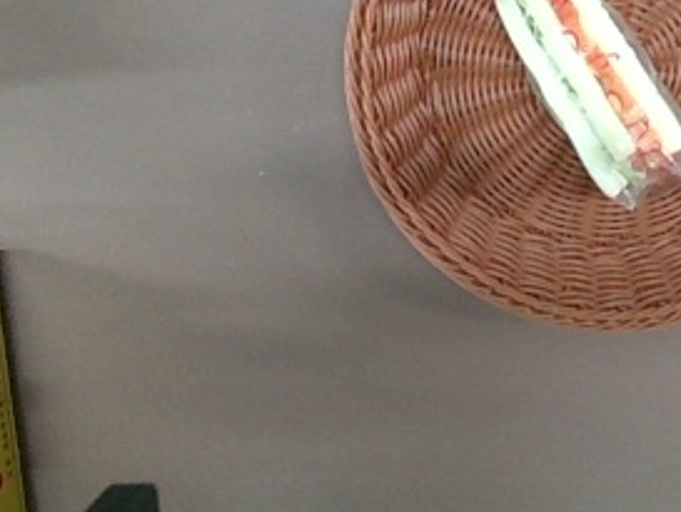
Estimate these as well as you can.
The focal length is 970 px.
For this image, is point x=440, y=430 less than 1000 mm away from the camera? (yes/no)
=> Yes.
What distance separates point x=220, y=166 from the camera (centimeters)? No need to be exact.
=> Around 62 cm.
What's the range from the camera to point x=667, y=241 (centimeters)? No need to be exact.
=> Around 56 cm.
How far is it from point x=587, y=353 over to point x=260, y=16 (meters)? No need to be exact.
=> Around 0.29 m.
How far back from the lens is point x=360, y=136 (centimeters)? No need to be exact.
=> Around 54 cm.
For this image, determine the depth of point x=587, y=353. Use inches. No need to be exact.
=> Around 24 in.
